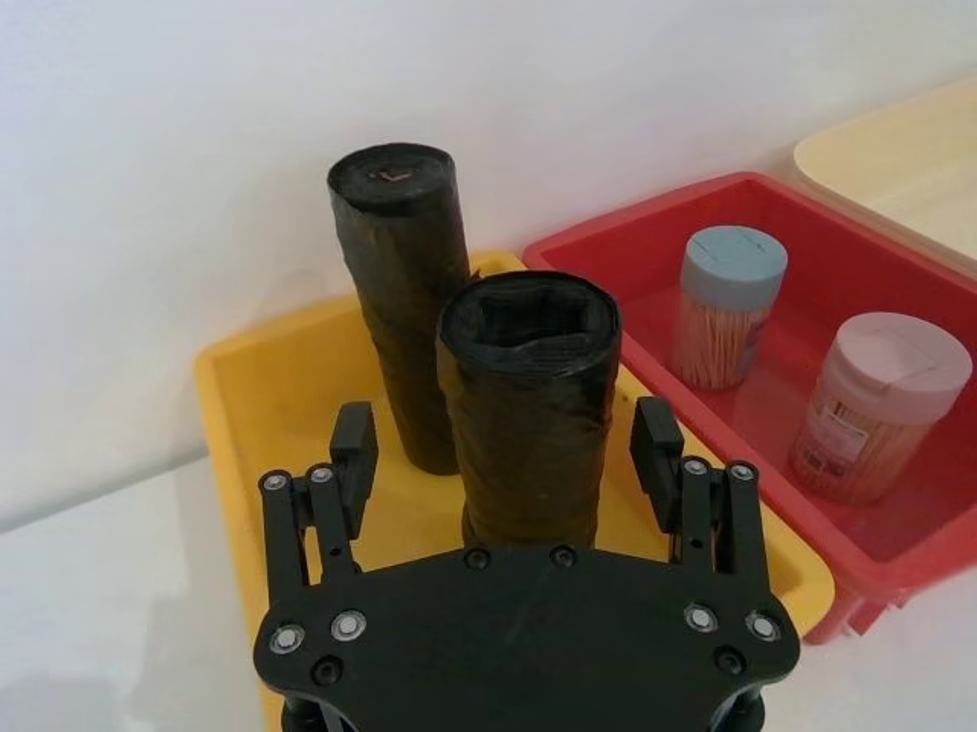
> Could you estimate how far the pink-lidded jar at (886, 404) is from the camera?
around 24.4 cm
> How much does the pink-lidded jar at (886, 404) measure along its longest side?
around 9.2 cm
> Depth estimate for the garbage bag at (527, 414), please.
around 15.1 cm
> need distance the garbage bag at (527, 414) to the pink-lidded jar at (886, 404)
around 18.0 cm
